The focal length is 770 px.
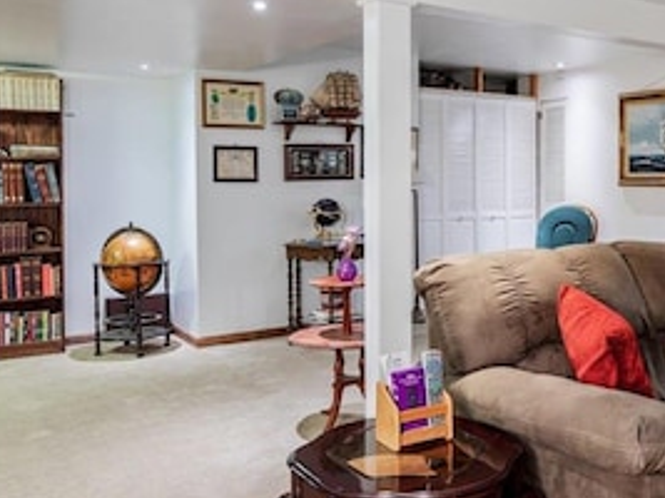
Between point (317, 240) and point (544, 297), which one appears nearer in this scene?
point (544, 297)

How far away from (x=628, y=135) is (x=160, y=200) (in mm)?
3904

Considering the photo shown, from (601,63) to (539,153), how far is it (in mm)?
1145

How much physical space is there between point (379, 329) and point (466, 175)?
12.1 feet

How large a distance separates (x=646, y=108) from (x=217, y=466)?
4489mm

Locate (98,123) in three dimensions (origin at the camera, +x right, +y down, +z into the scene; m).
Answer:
(-1.72, -0.98, 6.28)

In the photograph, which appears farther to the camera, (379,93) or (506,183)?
(506,183)

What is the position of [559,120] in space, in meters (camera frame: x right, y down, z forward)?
(2.16, -1.22, 6.99)

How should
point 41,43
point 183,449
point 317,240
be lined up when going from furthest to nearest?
point 317,240 → point 41,43 → point 183,449

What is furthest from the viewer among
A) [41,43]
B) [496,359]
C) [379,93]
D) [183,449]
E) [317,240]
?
[317,240]

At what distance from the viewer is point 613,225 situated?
650 centimetres

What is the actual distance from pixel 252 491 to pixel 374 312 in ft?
2.78

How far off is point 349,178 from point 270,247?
87 centimetres

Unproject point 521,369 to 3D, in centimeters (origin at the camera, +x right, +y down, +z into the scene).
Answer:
(58, 36, 229)

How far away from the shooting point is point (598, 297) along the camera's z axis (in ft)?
8.08

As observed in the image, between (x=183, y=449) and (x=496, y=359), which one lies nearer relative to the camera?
(x=496, y=359)

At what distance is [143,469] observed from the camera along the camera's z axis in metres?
3.62

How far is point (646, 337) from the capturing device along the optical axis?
2571mm

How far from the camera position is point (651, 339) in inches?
102

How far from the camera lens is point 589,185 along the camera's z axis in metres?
6.72

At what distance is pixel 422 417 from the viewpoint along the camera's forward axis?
201 centimetres

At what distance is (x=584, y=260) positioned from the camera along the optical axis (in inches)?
101

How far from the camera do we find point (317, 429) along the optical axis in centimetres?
394
